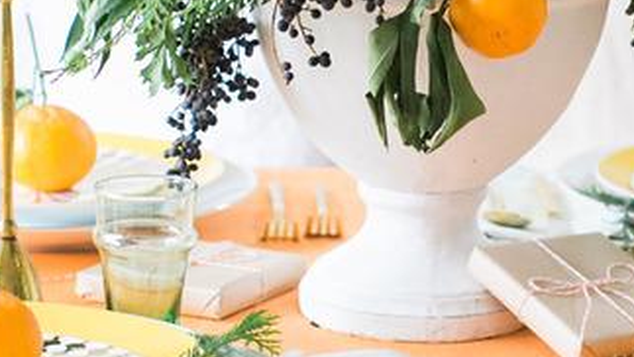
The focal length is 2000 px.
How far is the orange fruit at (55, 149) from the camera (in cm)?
169.4
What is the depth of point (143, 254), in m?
1.392
